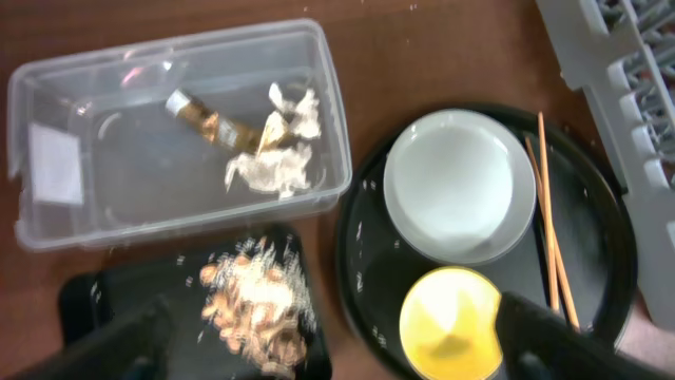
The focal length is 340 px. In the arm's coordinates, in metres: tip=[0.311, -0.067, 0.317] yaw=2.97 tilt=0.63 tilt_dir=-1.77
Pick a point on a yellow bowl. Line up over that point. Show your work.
Yellow bowl: at (450, 304)
Going straight down, the gripper lands at: (331, 265)
Error right in the picture ≈ 0.143 m
Error up in the picture ≈ -0.045 m
Picture right, in the arm's axes = (cos(yaw), sin(yaw)) = (cos(2.97), sin(2.97)) = (-0.985, 0.171)
Picture up, in the arm's axes = (-sin(yaw), cos(yaw)) = (-0.171, -0.985)
Move = error right × picture right + error up × picture up = 0.143 × (-0.985, 0.171) + (-0.045) × (-0.171, -0.985) = (-0.133, 0.069) m
Goal = tip + move = (0.311, -0.067) + (-0.133, 0.069) = (0.178, 0.002) m
Distance to move = √((-0.133)² + 0.069²) = 0.150 m
Lined up before the move (within 0.02 m)? 0.150 ≥ 0.02, so no
